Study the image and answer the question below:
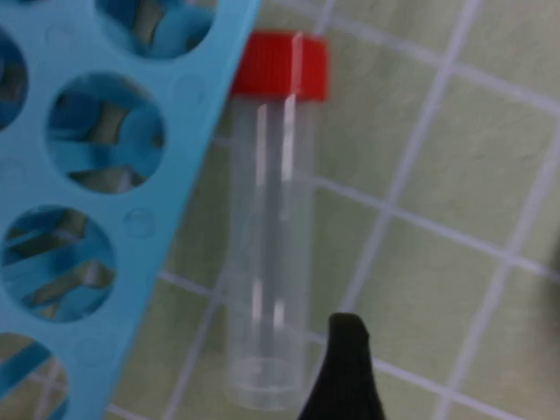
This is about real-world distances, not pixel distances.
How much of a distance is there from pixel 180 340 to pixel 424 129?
0.340 feet

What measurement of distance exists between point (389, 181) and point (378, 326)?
0.05 meters

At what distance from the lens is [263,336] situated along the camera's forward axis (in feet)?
0.58

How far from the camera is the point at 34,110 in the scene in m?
0.12

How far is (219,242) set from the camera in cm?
17.7

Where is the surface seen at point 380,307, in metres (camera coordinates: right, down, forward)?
(0.032, 0.031, 0.175)

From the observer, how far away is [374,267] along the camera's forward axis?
175 millimetres

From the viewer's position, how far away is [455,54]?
0.563 ft

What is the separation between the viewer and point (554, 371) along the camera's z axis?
0.567 ft

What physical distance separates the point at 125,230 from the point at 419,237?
9.4 cm

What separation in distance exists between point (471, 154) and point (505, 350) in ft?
0.21

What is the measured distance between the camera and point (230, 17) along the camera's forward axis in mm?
124

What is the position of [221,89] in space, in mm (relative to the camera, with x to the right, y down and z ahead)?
(-13, -27, 124)

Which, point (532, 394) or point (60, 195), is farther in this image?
point (532, 394)

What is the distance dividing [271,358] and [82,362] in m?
0.07

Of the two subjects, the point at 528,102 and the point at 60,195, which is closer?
the point at 60,195

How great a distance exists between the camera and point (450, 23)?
0.17 m

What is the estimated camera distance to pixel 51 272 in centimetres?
14.6

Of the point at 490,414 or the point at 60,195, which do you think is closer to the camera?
the point at 60,195

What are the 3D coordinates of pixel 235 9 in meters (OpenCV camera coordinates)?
(-0.010, -0.045, 0.125)

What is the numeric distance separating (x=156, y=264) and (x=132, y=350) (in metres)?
0.07
